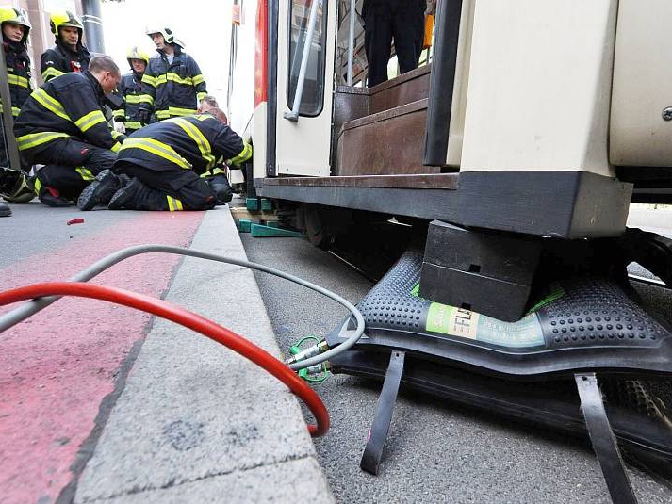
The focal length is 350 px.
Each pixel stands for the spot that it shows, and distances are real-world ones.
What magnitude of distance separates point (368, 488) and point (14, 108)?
22.3 feet

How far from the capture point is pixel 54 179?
404 centimetres

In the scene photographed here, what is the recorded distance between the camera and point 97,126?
398cm

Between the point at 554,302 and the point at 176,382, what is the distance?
2.52 feet

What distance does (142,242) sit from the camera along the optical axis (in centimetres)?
181

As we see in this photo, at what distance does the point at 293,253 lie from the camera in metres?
2.62

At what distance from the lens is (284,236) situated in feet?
10.9

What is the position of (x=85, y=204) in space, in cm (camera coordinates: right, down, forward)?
(-248, -47, 358)

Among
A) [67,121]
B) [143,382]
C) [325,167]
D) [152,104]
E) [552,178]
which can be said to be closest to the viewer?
[143,382]

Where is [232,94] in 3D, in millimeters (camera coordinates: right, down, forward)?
(-2014, -3069, 6969)

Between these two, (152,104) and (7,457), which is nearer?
(7,457)

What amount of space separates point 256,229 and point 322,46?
1578 millimetres

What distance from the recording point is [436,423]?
776 mm

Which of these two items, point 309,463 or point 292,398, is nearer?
point 309,463

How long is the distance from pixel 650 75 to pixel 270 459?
875 millimetres

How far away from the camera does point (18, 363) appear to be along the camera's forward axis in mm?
623

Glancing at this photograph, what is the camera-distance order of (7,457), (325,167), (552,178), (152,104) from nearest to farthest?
1. (7,457)
2. (552,178)
3. (325,167)
4. (152,104)

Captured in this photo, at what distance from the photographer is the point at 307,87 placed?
8.13 feet

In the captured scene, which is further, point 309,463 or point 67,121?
point 67,121

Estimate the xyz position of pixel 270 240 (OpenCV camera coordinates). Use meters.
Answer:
(-0.58, -0.10, 3.19)

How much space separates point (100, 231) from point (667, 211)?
9.47 m

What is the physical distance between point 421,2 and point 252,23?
1579 mm

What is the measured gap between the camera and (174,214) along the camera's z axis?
132 inches
